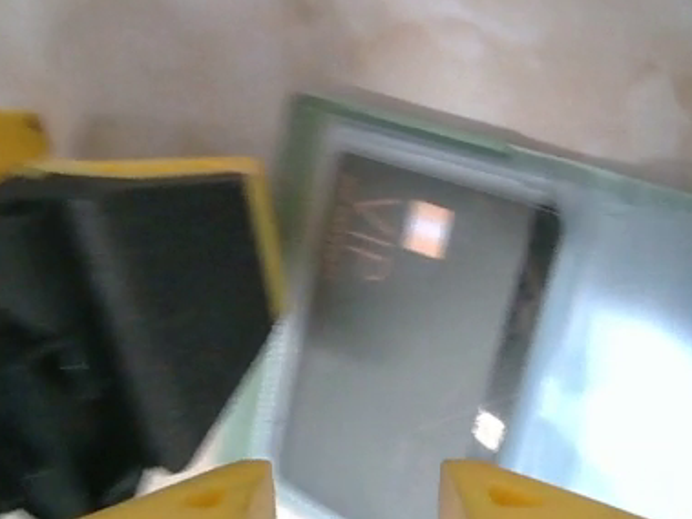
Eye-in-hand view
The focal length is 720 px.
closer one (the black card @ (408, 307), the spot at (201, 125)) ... black card @ (408, 307)
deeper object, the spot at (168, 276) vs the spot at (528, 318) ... spot at (528, 318)
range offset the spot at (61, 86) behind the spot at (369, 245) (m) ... 0.061
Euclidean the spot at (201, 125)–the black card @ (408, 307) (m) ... 0.080
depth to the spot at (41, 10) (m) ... 0.236
